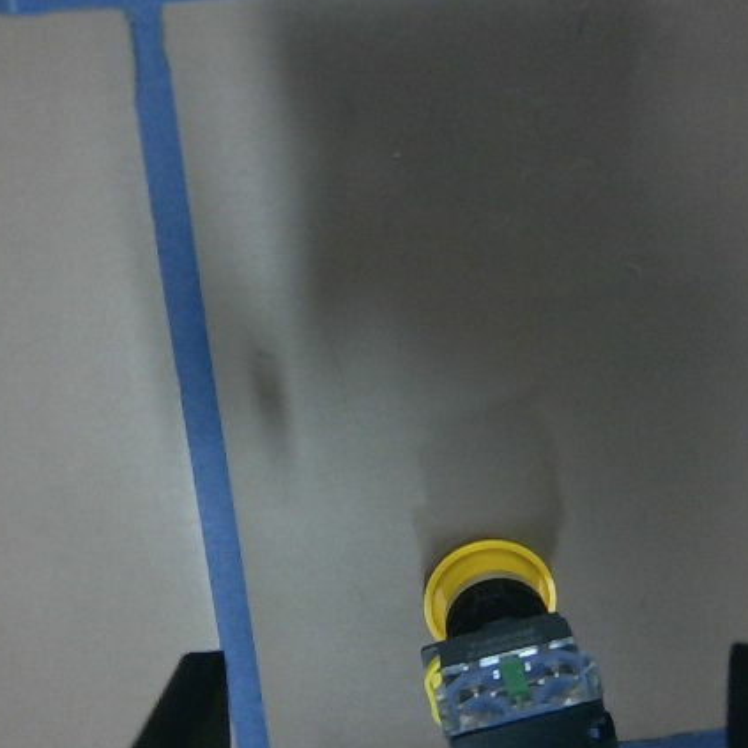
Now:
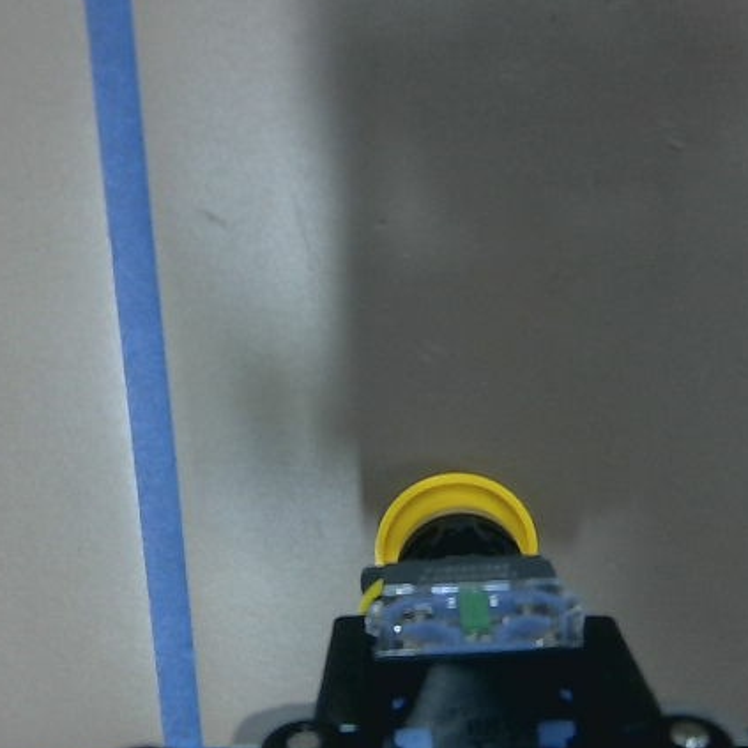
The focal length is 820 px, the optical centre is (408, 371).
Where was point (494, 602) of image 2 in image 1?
[528, 666]
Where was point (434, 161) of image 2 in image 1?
[439, 296]
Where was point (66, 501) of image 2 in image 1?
[150, 590]
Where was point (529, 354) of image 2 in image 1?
[525, 442]
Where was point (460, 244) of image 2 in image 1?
[464, 359]
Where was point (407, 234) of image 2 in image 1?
[421, 354]
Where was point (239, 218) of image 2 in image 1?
[283, 352]
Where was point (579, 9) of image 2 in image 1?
[548, 170]
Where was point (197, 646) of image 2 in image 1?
[265, 699]
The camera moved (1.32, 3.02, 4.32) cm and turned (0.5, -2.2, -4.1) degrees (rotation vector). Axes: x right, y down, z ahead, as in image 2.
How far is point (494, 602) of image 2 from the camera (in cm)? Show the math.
In image 1: (528, 666)
Lens distortion: small
Without the rotation = (528, 666) rotated by (-0.5, 2.2, 4.1) degrees = (539, 685)
Shift in y = 685 - 602 = 83 px
Pixels from centre = 685 - 371 = 314 px
Depth = (focal length * move down - pixels from centre * move ahead) / shift = (820 * 3.02 - 314 * 4.32) / 83 = (2476.4 - 1356.48) / 83 = 1119.92 / 83 = 13.5 cm
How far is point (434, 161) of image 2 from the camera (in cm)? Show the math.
In image 1: (439, 296)
Lens distortion: small
Without the rotation = (439, 296) rotated by (-0.5, 2.2, 4.1) degrees = (476, 307)
Shift in y = 307 - 161 = 146 px
Pixels from centre = 307 - 371 = -64 px
Depth = (focal length * move down - pixels from centre * move ahead) / shift = (820 * 3.02 - (-64) * 4.32) / 146 = (2476.4 - (-276.48)) / 146 = 2752.88 / 146 = 18.9 cm
